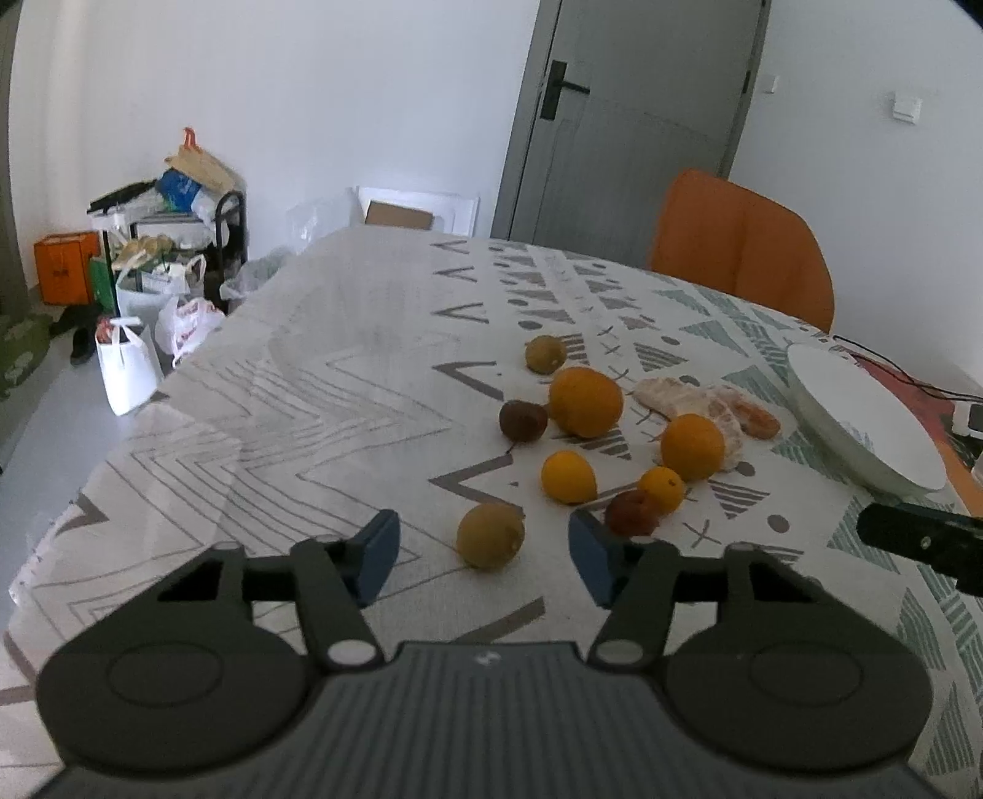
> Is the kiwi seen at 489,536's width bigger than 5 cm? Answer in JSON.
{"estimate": false}
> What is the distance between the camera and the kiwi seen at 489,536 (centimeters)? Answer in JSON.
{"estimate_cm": 17.2}
